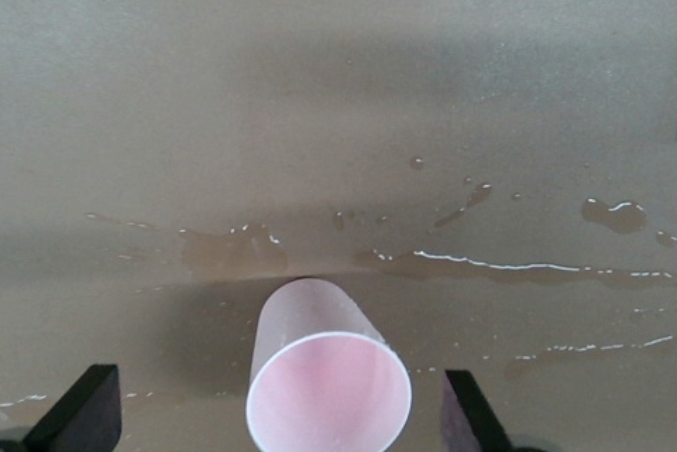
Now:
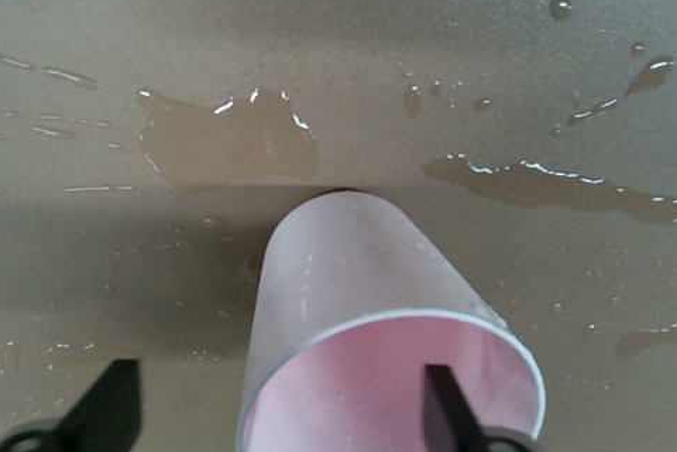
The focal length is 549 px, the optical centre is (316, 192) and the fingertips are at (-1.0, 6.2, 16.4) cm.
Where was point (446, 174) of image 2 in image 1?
[366, 263]
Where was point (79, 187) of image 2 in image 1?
[145, 288]
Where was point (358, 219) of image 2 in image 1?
[309, 292]
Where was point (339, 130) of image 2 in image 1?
[297, 242]
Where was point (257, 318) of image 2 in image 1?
[254, 354]
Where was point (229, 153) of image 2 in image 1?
[233, 261]
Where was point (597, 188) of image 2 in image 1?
[464, 264]
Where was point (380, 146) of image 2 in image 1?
[322, 249]
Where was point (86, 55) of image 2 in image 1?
[150, 213]
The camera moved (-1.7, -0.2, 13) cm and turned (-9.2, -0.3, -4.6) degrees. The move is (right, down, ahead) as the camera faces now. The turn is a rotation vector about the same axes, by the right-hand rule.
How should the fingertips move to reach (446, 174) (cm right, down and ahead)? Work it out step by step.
Match in image 1: (366, 263)
Lens distortion: small
Corrected for the turn = (366, 263) rotated by (9.2, 0.3, 4.6) degrees = (366, 178)
Shift in x = 366 - 446 = -80 px
Pixels from centre = 366 - 316 = 50 px
Depth = (focal length * move right - pixels from centre * move ahead) / shift = (549 * (-1.7) - 50 * 13) / (-80) = (-933.3 - 650) / (-80) = -1583.3 / (-80) = 19.8 cm
Right of the camera = (x - centre x) * depth / focal length = (446 - 316) * 19.8 / 549 = 4.7 cm
Down from the camera = (y - centre y) * depth / focal length = (174 - 192) * 19.8 / 549 = -0.6 cm
From the fingertips = (right, down, depth) - fingertips = (4.7, -0.6, 19.8) - (-1.0, 6.2, 16.4) = (5.7, -6.8, 3.4) cm
Between the fingers? no
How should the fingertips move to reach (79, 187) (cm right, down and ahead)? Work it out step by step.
Match in image 1: (145, 288)
Lens distortion: small
Corrected for the turn = (145, 288) rotated by (9.2, 0.3, 4.6) degrees = (147, 185)
Shift in x = 147 - 79 = 68 px
Pixels from centre = 147 - 316 = -169 px
Depth = (focal length * move right - pixels from centre * move ahead) / shift = (549 * (-1.7) - (-169) * 13) / 68 = (-933.3 - (-2197)) / 68 = 1263.7 / 68 = 18.6 cm
Right of the camera = (x - centre x) * depth / focal length = (79 - 316) * 18.6 / 549 = -8.0 cm
Down from the camera = (y - centre y) * depth / focal length = (187 - 192) * 18.6 / 549 = -0.2 cm
From the fingertips = (right, down, depth) - fingertips = (-8.0, -0.2, 18.6) - (-1.0, 6.2, 16.4) = (-7.0, -6.4, 2.2) cm
Between the fingers? no
